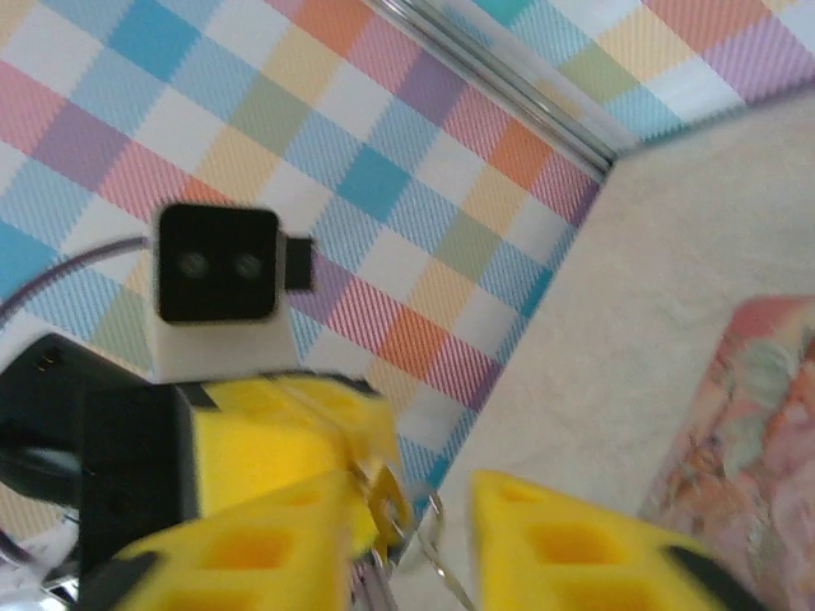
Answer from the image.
how far is the key @ (386,490) off the gripper centerline, left or right? A rough figure will do.
Answer:
Left: 5 millimetres
